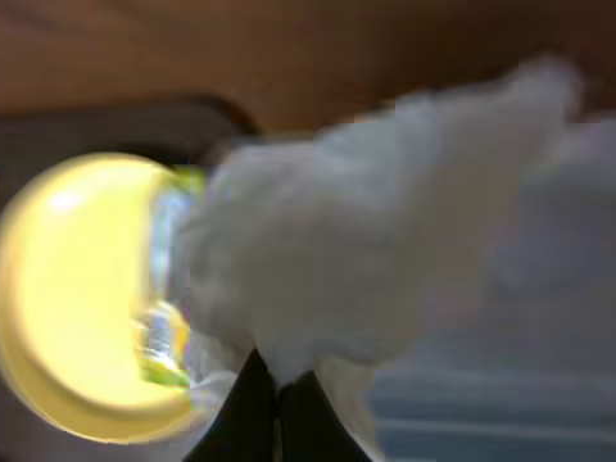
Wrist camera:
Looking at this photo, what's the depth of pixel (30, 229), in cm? Roughly 27 centimetres from the viewpoint.
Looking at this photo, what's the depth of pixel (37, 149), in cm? Roughly 29 centimetres from the viewpoint.
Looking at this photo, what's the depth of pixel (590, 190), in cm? Roughly 27 centimetres from the viewpoint.
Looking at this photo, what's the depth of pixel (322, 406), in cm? Roughly 7 centimetres from the viewpoint.
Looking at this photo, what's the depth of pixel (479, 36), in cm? Roughly 27 centimetres from the viewpoint.
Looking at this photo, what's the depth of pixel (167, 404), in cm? Roughly 27 centimetres from the viewpoint.
